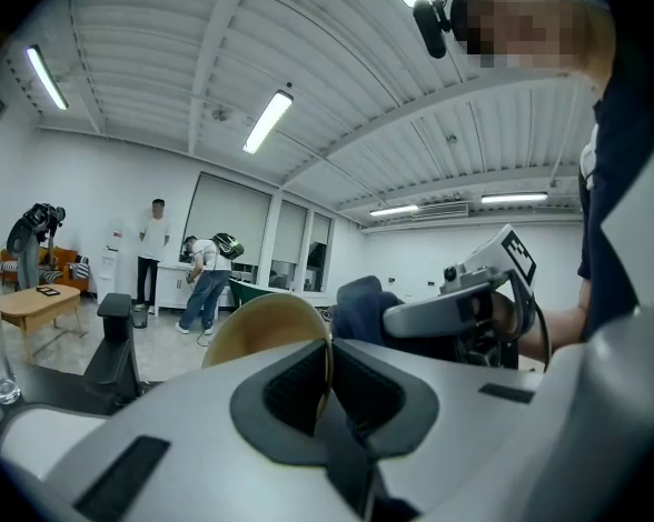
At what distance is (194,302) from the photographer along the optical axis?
1631mm

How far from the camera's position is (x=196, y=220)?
2597 mm

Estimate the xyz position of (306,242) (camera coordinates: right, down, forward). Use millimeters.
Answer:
(-513, -460, 4147)

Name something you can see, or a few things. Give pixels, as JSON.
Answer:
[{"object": "bowl", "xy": [261, 329]}]

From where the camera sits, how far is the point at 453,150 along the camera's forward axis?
70.86 inches

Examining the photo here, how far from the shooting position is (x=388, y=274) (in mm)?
4790

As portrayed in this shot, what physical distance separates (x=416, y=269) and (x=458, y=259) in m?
1.109

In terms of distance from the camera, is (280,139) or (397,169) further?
(397,169)

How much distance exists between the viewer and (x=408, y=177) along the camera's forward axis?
275.7 centimetres

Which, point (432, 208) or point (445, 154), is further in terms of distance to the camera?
point (432, 208)

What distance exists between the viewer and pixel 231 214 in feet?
9.989

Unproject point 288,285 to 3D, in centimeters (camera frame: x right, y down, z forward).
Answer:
(-96.1, 63.1, 412.0)

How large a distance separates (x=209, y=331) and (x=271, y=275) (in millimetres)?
2087

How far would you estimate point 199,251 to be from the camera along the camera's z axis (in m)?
1.747

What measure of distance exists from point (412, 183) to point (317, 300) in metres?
3.495

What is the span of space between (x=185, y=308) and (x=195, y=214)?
169.4 cm

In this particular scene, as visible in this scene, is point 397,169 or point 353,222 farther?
point 353,222

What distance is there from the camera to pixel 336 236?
4745 millimetres
